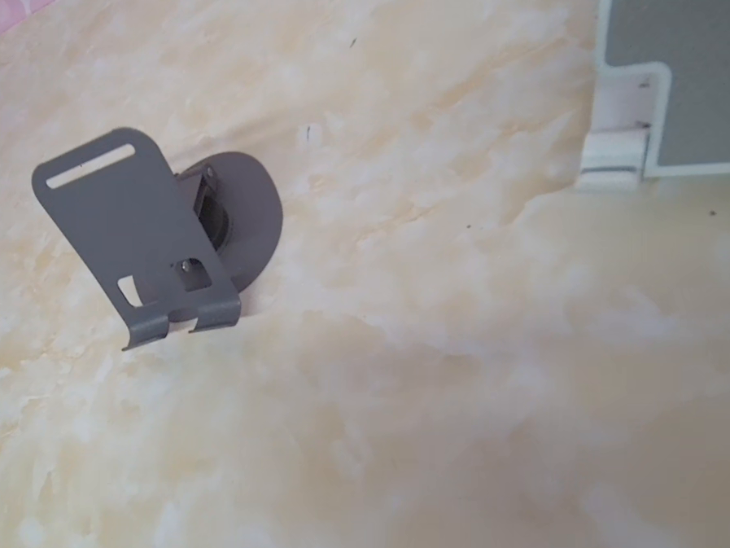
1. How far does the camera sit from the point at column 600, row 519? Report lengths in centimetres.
Close to 17.1 centimetres.
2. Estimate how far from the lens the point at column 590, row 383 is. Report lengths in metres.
Approximately 0.190 metres.
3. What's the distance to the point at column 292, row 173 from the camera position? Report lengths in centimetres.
Roughly 26.2 centimetres.
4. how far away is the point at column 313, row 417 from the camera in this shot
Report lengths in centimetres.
Around 20.5 centimetres.
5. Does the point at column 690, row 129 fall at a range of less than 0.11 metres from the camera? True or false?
False
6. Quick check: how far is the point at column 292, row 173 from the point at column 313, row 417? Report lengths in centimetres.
I get 11.1 centimetres.
